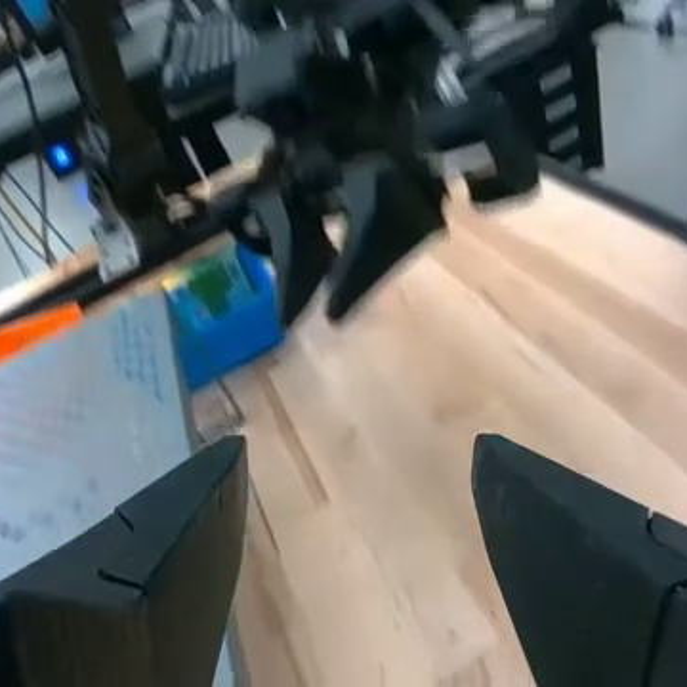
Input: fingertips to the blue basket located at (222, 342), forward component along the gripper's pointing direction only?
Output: Something like 39.4 centimeters.
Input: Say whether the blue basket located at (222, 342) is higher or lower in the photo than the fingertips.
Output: In the photo, the blue basket located at (222, 342) appears higher than the fingertips.
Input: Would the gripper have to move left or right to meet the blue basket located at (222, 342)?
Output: The blue basket located at (222, 342)? left.
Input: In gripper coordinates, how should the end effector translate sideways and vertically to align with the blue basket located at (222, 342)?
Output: Move 8.3 centimeters left and 11.7 centimeters down.
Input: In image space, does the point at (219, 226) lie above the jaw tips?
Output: Yes.
